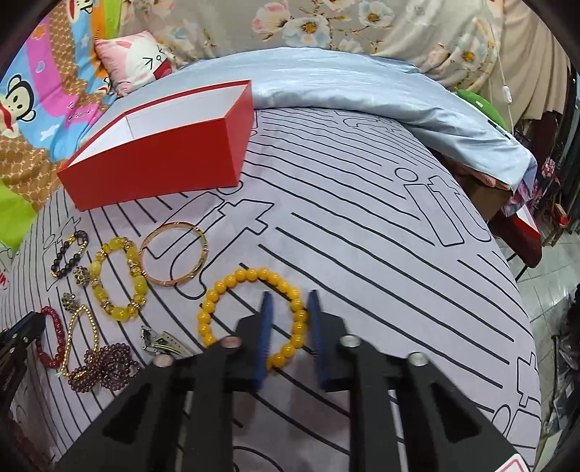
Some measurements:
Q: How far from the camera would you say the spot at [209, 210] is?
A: The depth is 18 cm.
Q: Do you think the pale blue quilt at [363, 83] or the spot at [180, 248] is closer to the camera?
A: The spot at [180, 248].
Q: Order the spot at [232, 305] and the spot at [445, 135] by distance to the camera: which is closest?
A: The spot at [232, 305] is closer.
